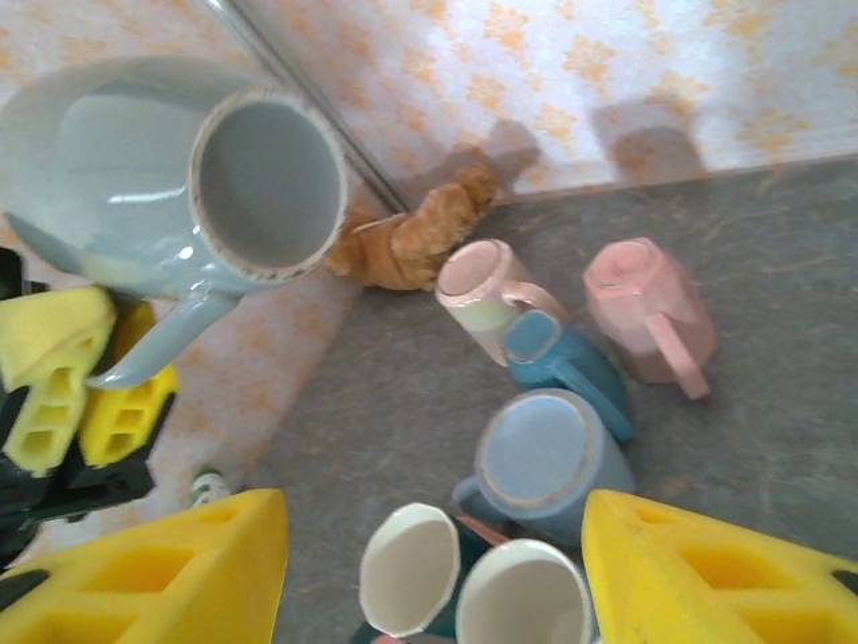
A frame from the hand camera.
If someone looked at this image through the back of the sheet, on which side of the handle located at x=689, y=376 would they see the blue mug located at x=546, y=354, left or right?
A: left
B: right
B
Choose false or true: the blue mug located at x=546, y=354 is to the right of the handle located at x=689, y=376.
A: false
B: true
A
